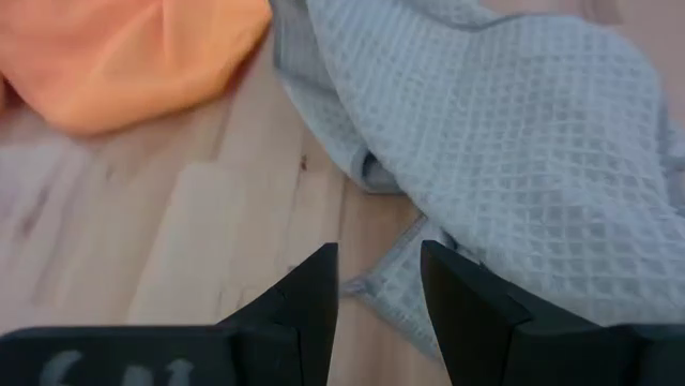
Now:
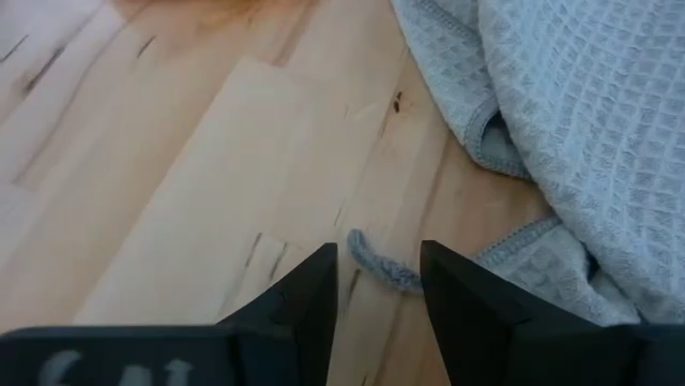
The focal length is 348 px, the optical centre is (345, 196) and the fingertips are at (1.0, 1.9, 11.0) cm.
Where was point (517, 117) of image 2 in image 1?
[379, 153]
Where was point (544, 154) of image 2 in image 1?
[402, 174]
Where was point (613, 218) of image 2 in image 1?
[455, 204]
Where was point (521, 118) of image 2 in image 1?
[381, 153]
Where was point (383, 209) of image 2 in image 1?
[308, 243]
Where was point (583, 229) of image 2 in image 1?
[438, 218]
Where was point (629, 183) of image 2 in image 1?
[468, 176]
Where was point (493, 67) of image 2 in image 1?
[359, 122]
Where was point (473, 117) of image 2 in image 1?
[354, 159]
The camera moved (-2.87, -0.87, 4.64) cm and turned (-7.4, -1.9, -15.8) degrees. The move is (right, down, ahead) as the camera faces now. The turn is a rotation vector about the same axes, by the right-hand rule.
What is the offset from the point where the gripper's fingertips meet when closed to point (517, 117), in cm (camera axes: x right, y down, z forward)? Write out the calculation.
Match in image 1: (379, 153)
Lens distortion: small
Without the rotation = (379, 153) rotated by (7.4, 1.9, 15.8) degrees = (408, 120)
Shift in x = 408 - 517 = -109 px
Pixels from centre = 408 - 345 = 63 px
Depth = (focal length × move right - pixels from centre × move ahead) / shift = (348 × (-2.87) - 63 × 4.64) / (-109) = (-998.76 - 292.32) / (-109) = -1291.08 / (-109) = 11.8 cm
Right of the camera = (x - centre x) × depth / focal length = (517 - 345) × 11.8 / 348 = 5.8 cm
Down from the camera = (y - centre y) × depth / focal length = (117 - 196) × 11.8 / 348 = -2.7 cm
Offset = (right, down, depth) - fingertips = (5.8, -2.7, 11.8) - (1.0, 1.9, 11.0) = (4.8, -4.6, 0.8) cm
Between the fingers? no
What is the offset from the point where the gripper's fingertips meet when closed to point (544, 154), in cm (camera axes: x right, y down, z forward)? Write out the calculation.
Match in image 1: (402, 174)
Lens distortion: small
Without the rotation = (402, 174) rotated by (7.4, 1.9, 15.8) degrees = (425, 147)
Shift in x = 425 - 544 = -119 px
Pixels from centre = 425 - 345 = 80 px
Depth = (focal length × move right - pixels from centre × move ahead) / shift = (348 × (-2.87) - 80 × 4.64) / (-119) = (-998.76 - 371.2) / (-119) = -1369.96 / (-119) = 11.5 cm
Right of the camera = (x - centre x) × depth / focal length = (544 - 345) × 11.5 / 348 = 6.6 cm
Down from the camera = (y - centre y) × depth / focal length = (154 - 196) × 11.5 / 348 = -1.4 cm
Offset = (right, down, depth) - fingertips = (6.6, -1.4, 11.5) - (1.0, 1.9, 11.0) = (5.6, -3.3, 0.5) cm
Between the fingers? no
